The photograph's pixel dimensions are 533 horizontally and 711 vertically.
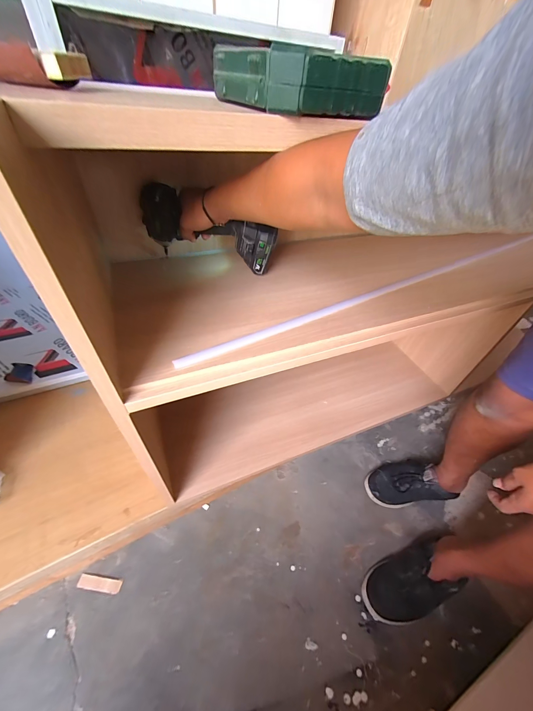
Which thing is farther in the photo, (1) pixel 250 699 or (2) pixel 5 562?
(2) pixel 5 562

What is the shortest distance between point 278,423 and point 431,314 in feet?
1.53

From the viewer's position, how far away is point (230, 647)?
53.5 cm

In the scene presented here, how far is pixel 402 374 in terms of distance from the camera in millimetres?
941

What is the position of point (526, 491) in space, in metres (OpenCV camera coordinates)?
(0.368, 0.192, 0.388)

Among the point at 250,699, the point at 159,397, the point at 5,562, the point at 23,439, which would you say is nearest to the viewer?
the point at 159,397

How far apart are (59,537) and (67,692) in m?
0.25

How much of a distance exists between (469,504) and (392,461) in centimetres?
22.2

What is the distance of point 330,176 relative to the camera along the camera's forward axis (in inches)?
9.51

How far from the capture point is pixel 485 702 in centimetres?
45.4

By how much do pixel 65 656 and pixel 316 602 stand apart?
0.49m

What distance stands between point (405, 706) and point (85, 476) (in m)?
0.80

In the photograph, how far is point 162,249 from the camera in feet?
1.97

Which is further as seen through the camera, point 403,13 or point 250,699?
point 403,13

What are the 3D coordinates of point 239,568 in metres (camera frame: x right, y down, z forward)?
(-0.062, 0.485, 0.625)

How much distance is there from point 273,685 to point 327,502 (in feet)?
1.14

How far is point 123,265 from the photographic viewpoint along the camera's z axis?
574mm

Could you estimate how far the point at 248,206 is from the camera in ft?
1.13

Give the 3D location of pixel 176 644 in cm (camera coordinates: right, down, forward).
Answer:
(-17.4, 56.2, 53.4)

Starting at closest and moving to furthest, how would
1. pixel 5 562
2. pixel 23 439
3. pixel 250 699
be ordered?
1. pixel 250 699
2. pixel 5 562
3. pixel 23 439

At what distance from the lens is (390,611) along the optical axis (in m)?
0.57

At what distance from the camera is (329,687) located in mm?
510

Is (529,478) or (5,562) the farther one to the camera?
(5,562)
